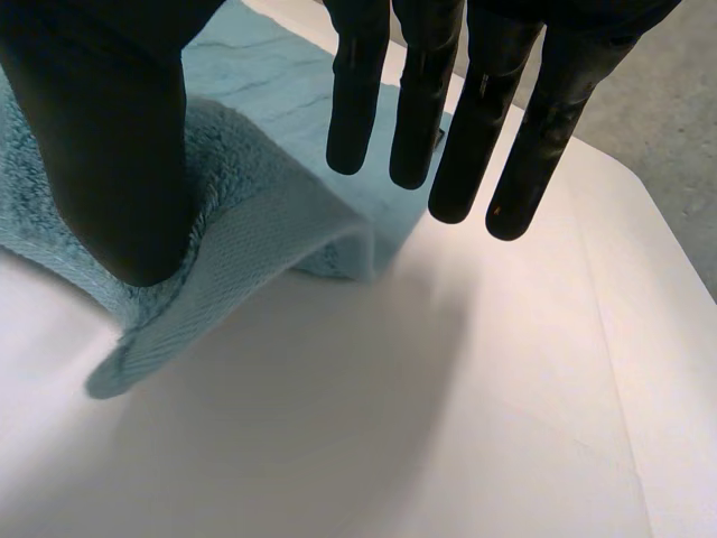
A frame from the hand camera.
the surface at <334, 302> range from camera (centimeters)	17.1
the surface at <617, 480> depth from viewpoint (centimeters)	16.1
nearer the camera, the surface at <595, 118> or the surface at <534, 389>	surface at <534, 389>
